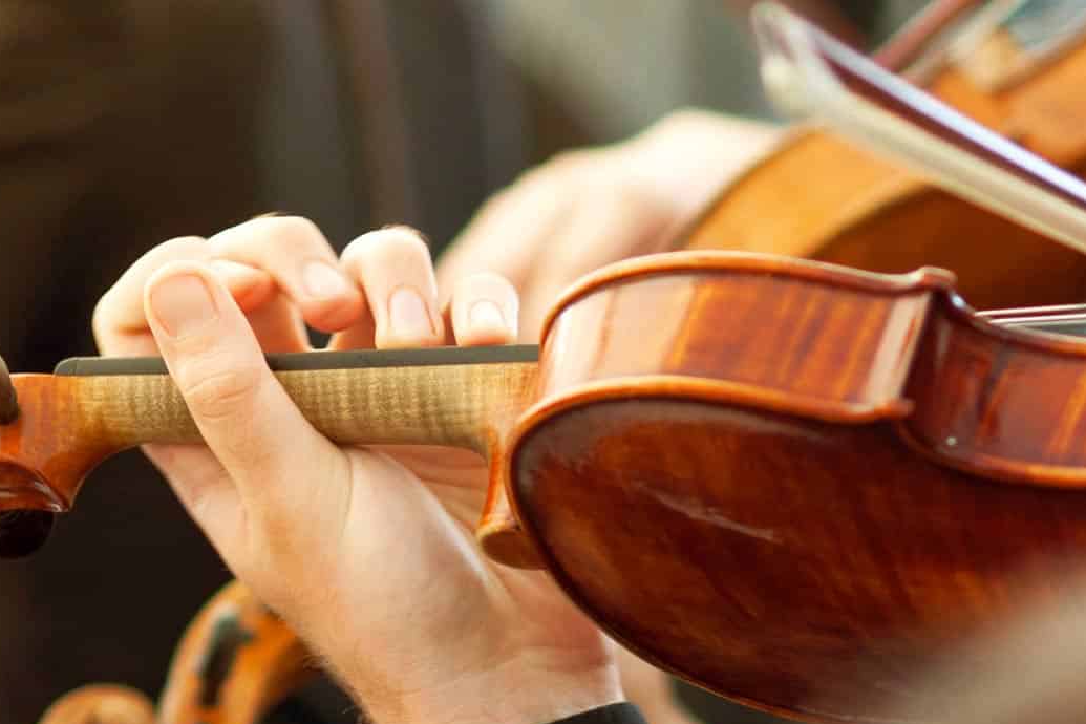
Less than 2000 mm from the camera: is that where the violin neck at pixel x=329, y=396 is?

yes

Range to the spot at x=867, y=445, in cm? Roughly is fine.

81 cm

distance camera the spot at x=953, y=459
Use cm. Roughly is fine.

81 cm

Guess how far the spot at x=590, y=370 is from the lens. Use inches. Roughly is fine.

33 in

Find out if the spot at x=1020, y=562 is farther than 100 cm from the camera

no

